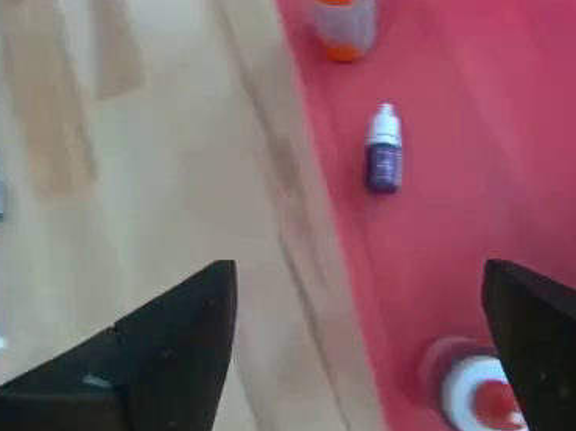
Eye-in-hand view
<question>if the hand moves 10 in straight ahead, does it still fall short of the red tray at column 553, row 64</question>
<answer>No</answer>
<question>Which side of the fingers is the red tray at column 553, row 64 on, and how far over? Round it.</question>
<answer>12 cm to the right</answer>
